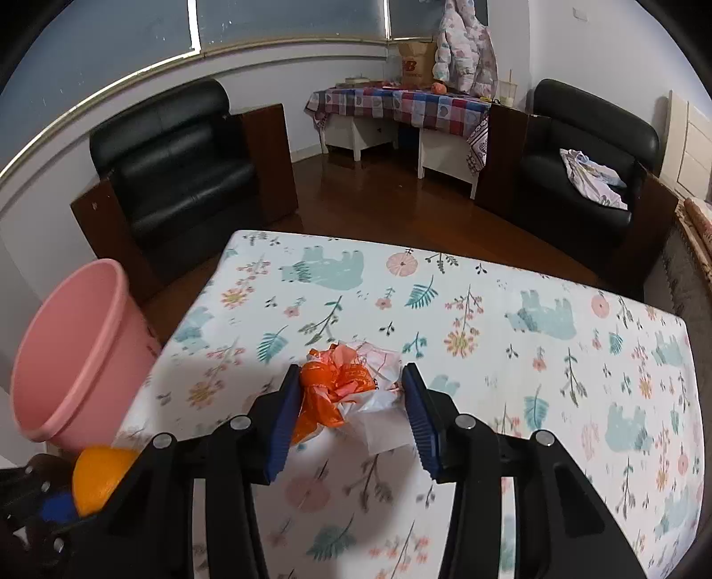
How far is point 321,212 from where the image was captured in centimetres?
126.4

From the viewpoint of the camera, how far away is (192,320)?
0.187 m

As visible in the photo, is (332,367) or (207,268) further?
(207,268)

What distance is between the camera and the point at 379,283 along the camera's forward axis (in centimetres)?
20.5

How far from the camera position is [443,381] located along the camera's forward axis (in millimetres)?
155

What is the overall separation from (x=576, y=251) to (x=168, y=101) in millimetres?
2096

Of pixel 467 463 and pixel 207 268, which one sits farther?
pixel 207 268

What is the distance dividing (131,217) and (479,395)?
3.767 ft

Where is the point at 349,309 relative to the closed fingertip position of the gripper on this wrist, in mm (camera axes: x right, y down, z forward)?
(-5, -32, 65)

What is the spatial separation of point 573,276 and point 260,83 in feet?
6.684

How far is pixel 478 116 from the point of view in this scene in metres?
0.946

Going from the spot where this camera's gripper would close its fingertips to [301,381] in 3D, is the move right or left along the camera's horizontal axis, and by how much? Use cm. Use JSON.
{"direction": "left", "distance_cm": 2.4}

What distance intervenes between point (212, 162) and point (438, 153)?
3.774ft

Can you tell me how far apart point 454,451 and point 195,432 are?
150mm

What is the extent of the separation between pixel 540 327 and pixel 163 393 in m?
0.275

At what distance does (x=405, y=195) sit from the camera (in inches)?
52.99

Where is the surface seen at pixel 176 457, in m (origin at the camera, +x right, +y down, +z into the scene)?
(-0.053, 0.046, 0.059)

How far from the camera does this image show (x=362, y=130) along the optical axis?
160.7cm

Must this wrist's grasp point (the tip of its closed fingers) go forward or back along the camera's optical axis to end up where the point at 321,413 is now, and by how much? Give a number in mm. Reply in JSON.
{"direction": "back", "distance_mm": 24}

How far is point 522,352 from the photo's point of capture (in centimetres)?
16.0

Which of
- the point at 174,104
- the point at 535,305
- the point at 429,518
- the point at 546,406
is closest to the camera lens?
the point at 429,518

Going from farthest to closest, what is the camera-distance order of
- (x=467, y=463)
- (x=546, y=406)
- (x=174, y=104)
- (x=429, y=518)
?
(x=174, y=104)
(x=546, y=406)
(x=429, y=518)
(x=467, y=463)

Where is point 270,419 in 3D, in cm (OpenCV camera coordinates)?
(-2.7, 3.8, 8.1)

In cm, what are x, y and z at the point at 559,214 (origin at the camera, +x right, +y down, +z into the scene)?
(85.5, -36.5, 86.4)

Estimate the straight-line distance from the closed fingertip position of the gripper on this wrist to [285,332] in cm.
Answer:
7.6

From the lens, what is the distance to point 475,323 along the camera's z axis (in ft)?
0.587
